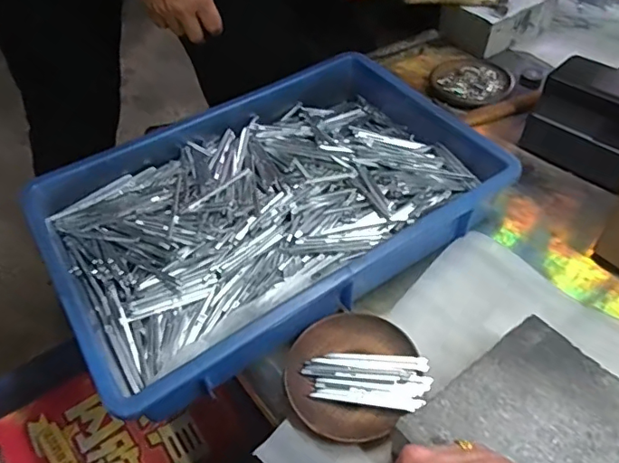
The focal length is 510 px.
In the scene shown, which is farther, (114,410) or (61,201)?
(61,201)

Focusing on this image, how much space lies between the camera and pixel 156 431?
704 millimetres

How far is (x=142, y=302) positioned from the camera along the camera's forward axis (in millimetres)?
486

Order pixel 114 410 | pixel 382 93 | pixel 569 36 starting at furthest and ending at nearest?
pixel 569 36 → pixel 382 93 → pixel 114 410

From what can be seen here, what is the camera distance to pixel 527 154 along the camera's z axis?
0.631 metres

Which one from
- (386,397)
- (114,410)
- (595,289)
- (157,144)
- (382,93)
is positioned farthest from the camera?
(382,93)

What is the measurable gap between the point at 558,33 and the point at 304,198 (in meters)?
0.559

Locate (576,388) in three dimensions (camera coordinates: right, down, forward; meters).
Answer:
(0.197, 0.116, 0.380)

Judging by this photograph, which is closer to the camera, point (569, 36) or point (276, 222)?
point (276, 222)

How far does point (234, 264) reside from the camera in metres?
0.515

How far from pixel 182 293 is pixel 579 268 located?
395 mm

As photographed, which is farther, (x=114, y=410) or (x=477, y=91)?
(x=477, y=91)

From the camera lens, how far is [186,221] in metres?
0.529

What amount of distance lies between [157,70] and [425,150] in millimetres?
1520

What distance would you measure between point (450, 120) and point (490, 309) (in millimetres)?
214

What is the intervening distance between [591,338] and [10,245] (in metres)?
1.261

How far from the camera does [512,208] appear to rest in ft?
1.890

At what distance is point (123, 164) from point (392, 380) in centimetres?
35.8

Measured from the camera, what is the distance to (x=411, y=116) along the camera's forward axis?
609mm

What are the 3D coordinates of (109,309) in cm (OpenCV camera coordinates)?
(-18.4, 7.2, 47.5)

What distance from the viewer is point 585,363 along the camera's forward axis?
39.2 centimetres

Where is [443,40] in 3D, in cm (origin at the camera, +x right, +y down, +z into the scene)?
(20.9, -29.8, 80.2)

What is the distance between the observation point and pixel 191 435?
70.2 cm
